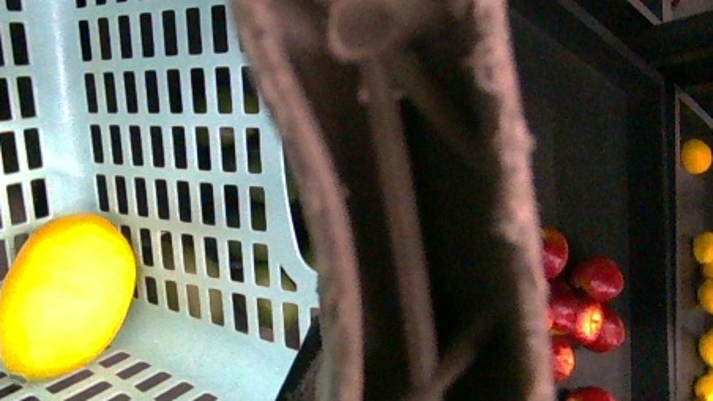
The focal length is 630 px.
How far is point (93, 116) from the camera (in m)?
0.32
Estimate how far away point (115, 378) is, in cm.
30.3
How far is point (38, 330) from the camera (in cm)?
28.8
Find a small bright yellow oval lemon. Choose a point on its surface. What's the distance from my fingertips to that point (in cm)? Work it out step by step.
Where the fingertips would meet: at (354, 314), depth ≈ 10.2 cm
Small bright yellow oval lemon: at (65, 297), depth ≈ 29.6 cm
Ahead = object depth - fingertip depth = 29.6 - 10.2 = 19.4 cm
Right of the fingertips ≈ -11.6 cm
Down from the fingertips ≈ 2.8 cm
Straight-line distance = √(ahead² + right² + down²) = √(19.4² + (-11.6)² + 2.8²) = 22.8 cm
